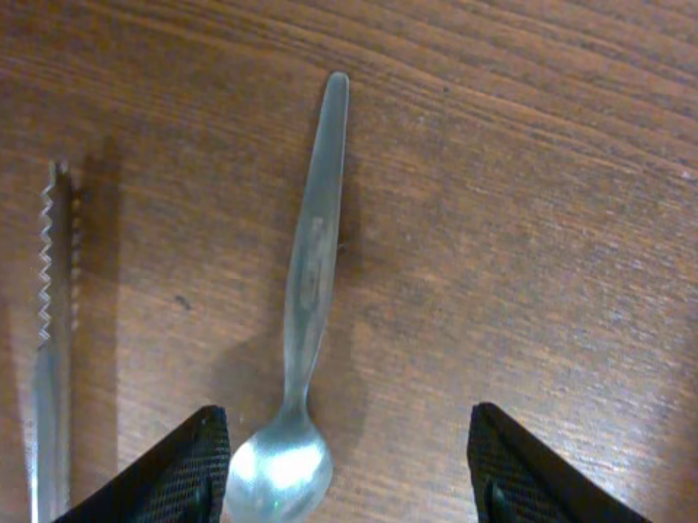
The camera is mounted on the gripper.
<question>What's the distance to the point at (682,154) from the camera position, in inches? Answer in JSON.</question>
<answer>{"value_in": 5.1}</answer>
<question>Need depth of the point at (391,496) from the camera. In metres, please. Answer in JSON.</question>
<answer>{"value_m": 0.136}</answer>
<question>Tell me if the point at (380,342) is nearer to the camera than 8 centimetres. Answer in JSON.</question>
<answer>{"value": false}</answer>
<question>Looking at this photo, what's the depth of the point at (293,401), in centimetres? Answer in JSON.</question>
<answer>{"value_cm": 13.3}</answer>
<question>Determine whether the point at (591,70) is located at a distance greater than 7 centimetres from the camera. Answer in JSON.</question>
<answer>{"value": true}</answer>
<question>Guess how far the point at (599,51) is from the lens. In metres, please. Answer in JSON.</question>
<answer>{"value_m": 0.129}</answer>
